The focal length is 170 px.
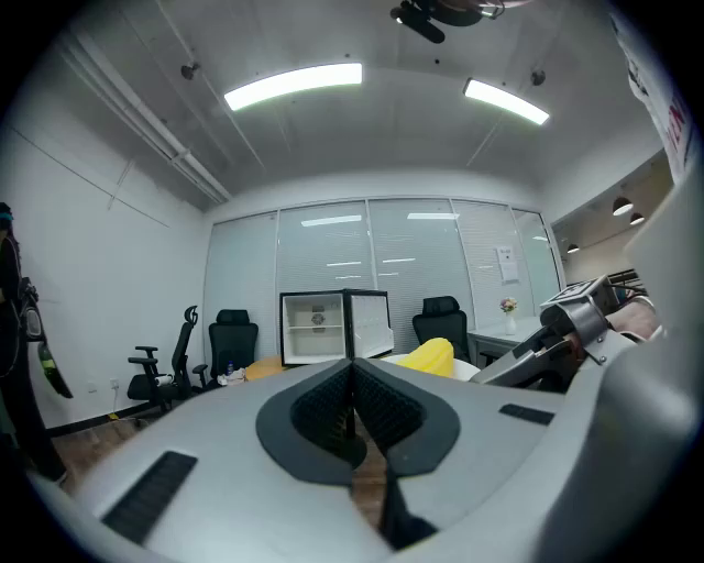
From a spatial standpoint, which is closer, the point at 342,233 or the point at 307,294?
the point at 307,294

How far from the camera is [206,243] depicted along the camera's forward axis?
5.971 ft

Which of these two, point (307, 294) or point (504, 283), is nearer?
point (307, 294)

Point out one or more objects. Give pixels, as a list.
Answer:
- fridge (333, 327)

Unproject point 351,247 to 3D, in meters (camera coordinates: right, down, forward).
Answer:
(-0.003, -0.333, 1.741)

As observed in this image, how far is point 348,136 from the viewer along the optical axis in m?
1.991

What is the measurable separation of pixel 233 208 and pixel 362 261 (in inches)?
76.47

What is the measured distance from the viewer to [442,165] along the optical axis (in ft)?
6.378

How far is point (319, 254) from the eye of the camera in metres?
1.739

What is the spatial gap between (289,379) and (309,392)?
0.015 meters

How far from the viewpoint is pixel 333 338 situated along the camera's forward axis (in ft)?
3.665

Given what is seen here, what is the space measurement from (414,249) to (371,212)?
2.098 ft

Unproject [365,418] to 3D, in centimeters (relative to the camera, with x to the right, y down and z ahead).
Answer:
(0.9, 8.8, 8.6)

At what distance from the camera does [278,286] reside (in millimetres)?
1681

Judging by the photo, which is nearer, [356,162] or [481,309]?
[481,309]

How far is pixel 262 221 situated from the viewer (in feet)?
6.114

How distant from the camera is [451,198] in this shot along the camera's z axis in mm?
1834

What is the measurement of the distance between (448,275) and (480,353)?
0.870 metres
